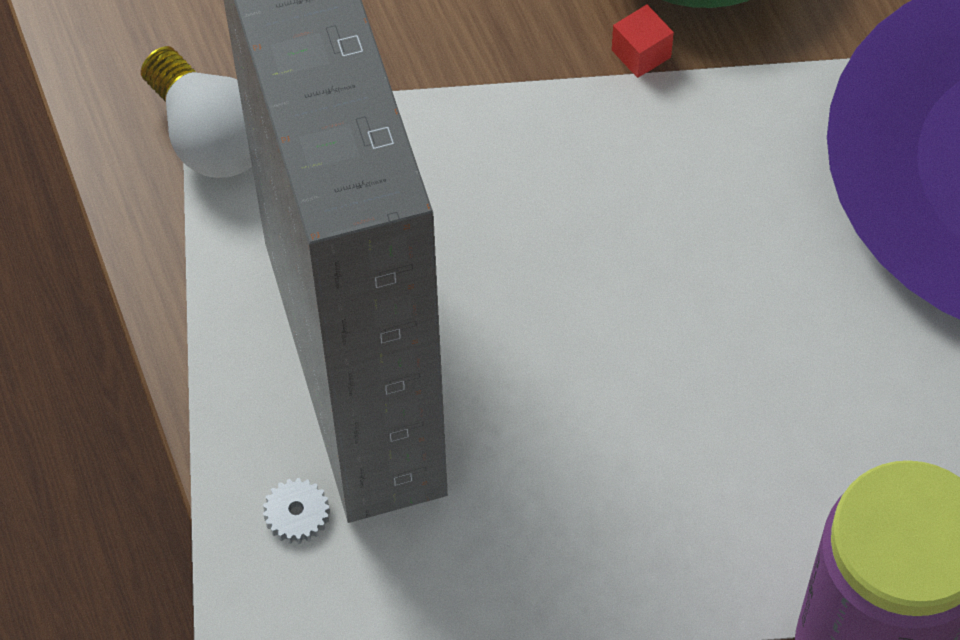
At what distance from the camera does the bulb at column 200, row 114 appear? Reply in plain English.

Looking through the camera, the bulb at column 200, row 114 is about 1.34 m away.

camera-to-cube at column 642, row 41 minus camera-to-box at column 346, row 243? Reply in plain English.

The difference in camera distance, the cube at column 642, row 41 minus the box at column 346, row 243, is 0.37 m.

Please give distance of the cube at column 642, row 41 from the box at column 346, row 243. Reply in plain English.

The distance separating the cube at column 642, row 41 and the box at column 346, row 243 is roughly 0.42 m.

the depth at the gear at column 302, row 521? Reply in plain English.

In camera coordinates, the gear at column 302, row 521 has a depth of 1.27 m.

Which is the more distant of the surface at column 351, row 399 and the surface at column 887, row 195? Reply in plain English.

From the camera's viewpoint, the farther of the surface at column 351, row 399 and the surface at column 887, row 195 is the surface at column 887, row 195.

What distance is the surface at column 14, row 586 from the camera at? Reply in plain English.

The surface at column 14, row 586 lies at roughly 2.07 m from the camera.

